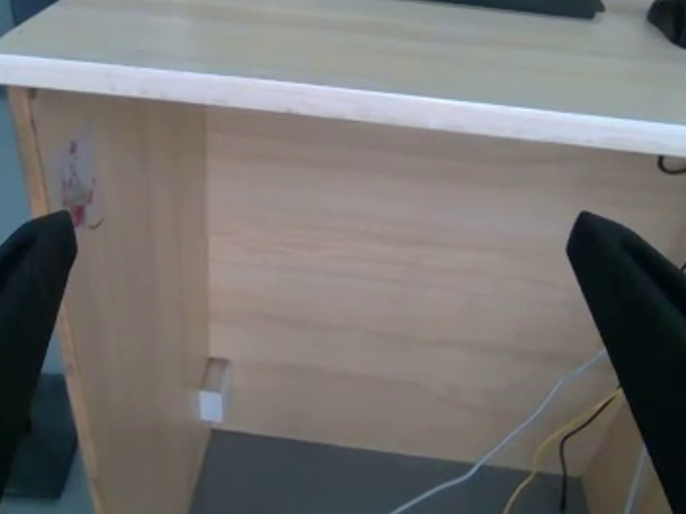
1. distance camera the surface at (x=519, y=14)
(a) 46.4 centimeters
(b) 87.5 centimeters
(a) 46.4 centimeters
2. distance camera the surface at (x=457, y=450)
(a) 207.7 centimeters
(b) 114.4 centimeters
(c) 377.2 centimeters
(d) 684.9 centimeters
(b) 114.4 centimeters
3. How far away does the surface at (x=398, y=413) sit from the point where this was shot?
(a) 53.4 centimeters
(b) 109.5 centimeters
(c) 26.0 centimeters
(b) 109.5 centimeters
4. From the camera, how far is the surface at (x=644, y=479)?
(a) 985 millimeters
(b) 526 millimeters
(a) 985 millimeters
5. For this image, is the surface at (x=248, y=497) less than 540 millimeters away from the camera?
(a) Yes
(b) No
(b) No
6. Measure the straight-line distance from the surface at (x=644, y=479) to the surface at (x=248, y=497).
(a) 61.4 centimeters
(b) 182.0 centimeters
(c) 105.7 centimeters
(a) 61.4 centimeters
